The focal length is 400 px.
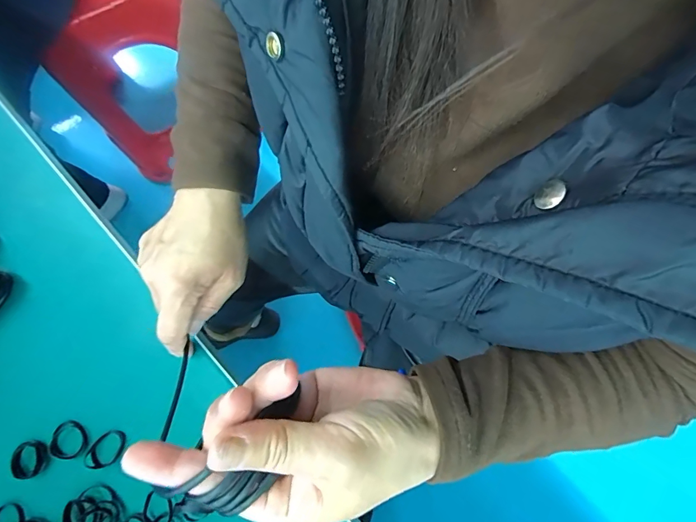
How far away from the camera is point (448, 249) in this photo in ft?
0.400

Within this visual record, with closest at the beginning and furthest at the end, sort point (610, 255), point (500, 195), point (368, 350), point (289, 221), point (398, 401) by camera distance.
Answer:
point (610, 255), point (500, 195), point (398, 401), point (289, 221), point (368, 350)

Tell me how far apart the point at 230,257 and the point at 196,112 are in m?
0.113

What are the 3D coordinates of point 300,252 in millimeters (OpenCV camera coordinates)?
(-52, -9, 459)

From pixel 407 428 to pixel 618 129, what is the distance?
15.0 centimetres

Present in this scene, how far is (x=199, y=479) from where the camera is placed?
0.179 metres

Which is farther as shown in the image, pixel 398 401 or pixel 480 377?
pixel 480 377

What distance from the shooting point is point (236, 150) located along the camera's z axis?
1.015ft

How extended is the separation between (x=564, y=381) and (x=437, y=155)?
0.517ft

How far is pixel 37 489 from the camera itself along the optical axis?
1.082ft

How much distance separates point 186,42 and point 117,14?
63.3 cm

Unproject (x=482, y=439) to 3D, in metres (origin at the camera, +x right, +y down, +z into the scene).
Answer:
(0.070, 0.093, 0.201)

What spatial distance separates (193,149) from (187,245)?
0.071m

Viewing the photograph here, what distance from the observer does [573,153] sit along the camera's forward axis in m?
0.121

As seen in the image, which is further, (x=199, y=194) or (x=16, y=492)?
(x=16, y=492)

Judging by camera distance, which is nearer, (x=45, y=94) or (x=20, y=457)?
(x=20, y=457)

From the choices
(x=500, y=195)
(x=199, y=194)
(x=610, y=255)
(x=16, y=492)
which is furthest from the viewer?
(x=16, y=492)

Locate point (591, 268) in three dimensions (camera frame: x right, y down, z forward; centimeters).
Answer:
(5.8, 0.2, 9.0)

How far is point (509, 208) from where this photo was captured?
0.134 metres

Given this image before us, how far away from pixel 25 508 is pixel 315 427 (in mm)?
301

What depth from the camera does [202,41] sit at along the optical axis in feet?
1.052

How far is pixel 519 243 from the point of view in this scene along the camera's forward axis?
0.105 m

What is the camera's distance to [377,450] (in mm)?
176
